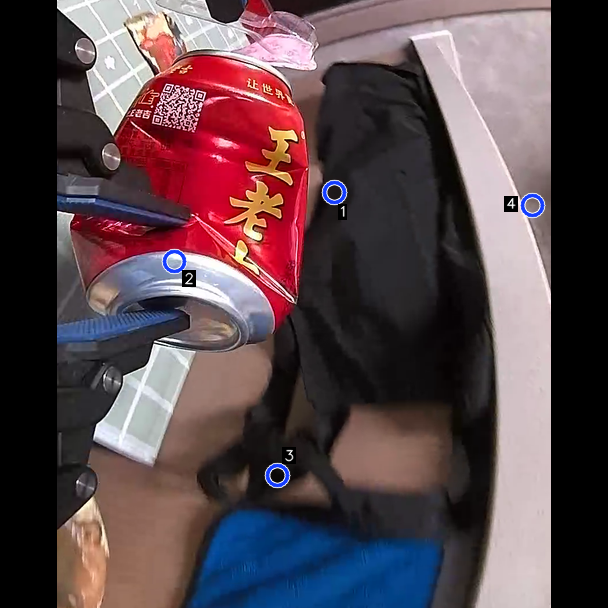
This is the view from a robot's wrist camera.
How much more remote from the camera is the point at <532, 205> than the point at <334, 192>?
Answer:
58.6 cm.
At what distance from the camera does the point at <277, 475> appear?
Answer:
21.6 cm.
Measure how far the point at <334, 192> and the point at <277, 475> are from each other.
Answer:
31.0 cm.
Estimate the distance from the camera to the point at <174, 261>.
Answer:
9.4 cm.
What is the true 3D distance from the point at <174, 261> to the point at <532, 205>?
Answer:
124.3 cm.
